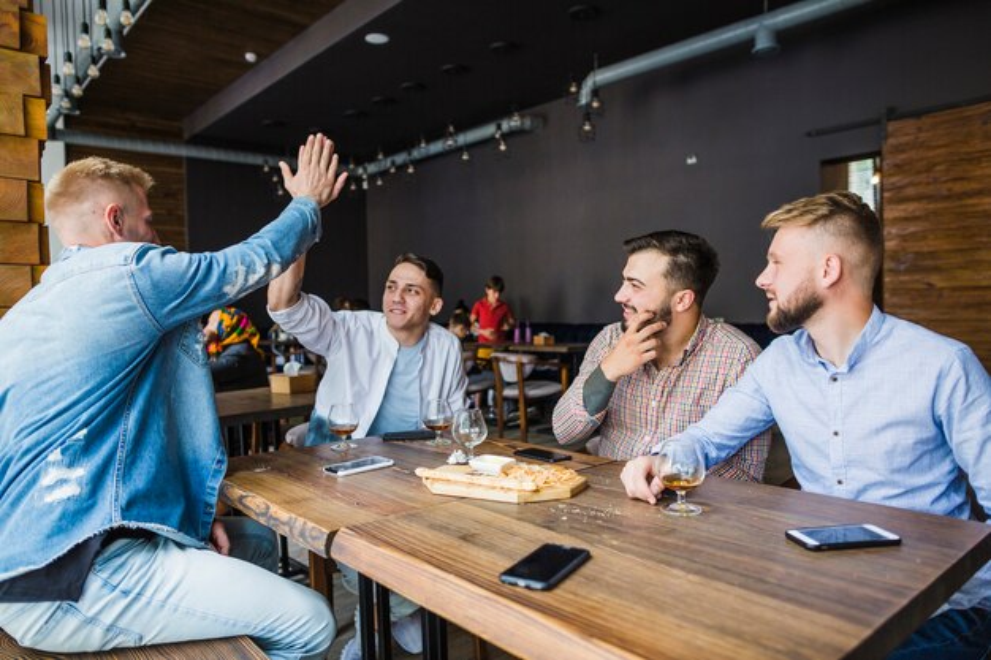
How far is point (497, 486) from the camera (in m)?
1.427
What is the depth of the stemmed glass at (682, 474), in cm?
129.9
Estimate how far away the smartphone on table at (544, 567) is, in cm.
99.3
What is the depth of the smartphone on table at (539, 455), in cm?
181.0
